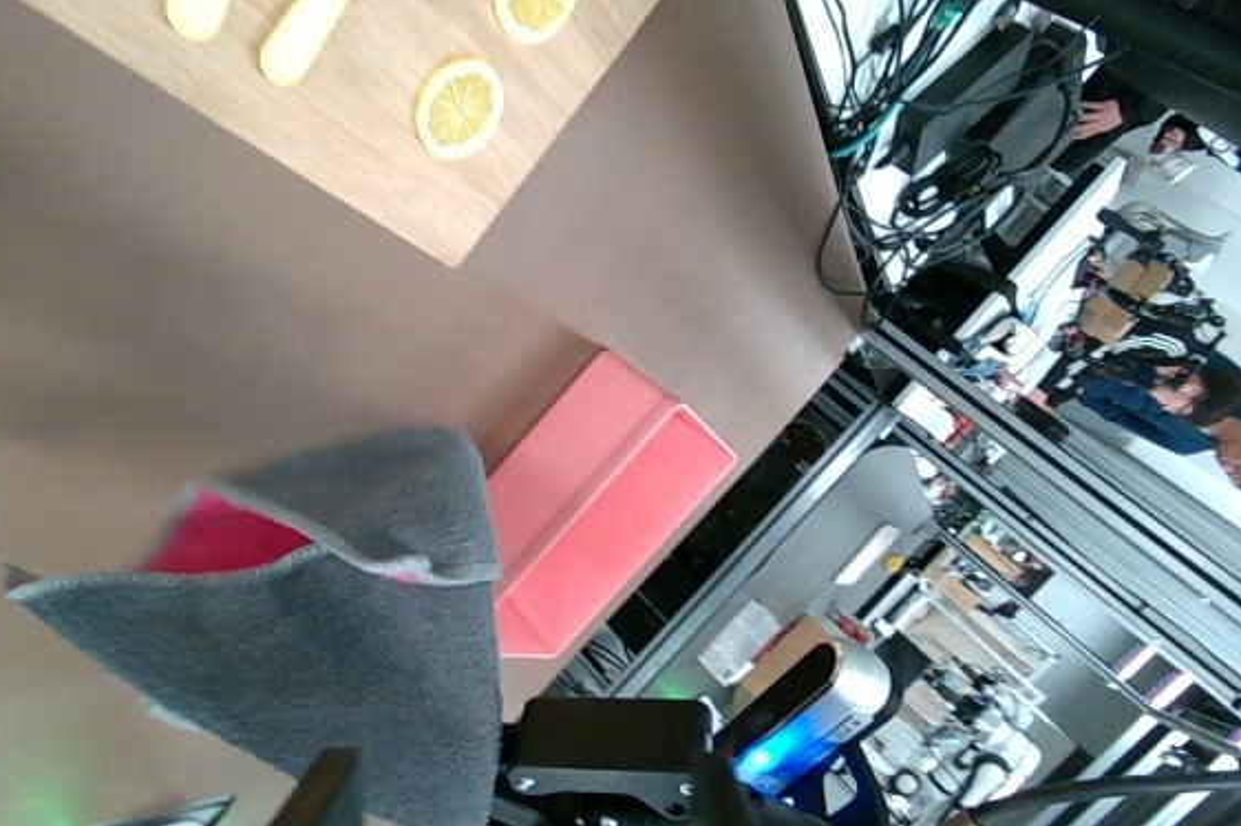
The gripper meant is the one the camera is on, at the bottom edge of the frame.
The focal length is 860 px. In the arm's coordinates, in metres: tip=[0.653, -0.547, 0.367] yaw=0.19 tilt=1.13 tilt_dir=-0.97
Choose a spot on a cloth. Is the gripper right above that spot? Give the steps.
Cloth: at (332, 623)
Spot straight below the gripper: above the picture
Error right in the picture ~ -0.012 m
Error up in the picture ~ -0.121 m
Picture right, in the arm's axes = (cos(yaw), sin(yaw)) = (cos(0.19), sin(0.19)) = (0.982, 0.189)
Picture up, in the arm's axes = (-sin(yaw), cos(yaw)) = (-0.189, 0.982)
Move = error right * picture right + error up * picture up = -0.012 * (0.982, 0.189) + (-0.121) * (-0.189, 0.982) = (0.011, -0.121) m
Target = tip + move = (0.653, -0.547) + (0.011, -0.121) = (0.664, -0.668) m
Distance to move = sqrt(0.011**2 + (-0.121)**2) = 0.121 m
Lined up (within 0.02 m)? 0.121 >= 0.02, so no
